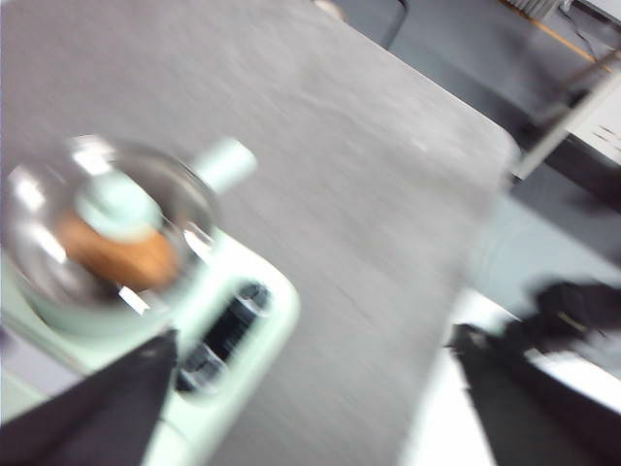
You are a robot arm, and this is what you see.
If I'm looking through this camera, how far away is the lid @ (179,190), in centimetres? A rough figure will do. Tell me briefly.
Estimated at 38 centimeters.

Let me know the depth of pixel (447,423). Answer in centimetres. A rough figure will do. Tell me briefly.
Pixel (447,423) sits about 52 centimeters away.

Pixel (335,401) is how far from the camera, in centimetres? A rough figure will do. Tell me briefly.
49 centimeters, roughly.

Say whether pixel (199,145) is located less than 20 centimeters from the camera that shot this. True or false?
false

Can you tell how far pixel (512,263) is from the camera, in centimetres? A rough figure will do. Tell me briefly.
I'd estimate 175 centimeters.

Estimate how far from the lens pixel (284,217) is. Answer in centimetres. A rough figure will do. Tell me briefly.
About 59 centimeters from the camera.

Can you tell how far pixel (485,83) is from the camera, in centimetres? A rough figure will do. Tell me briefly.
Depth: 234 centimeters.

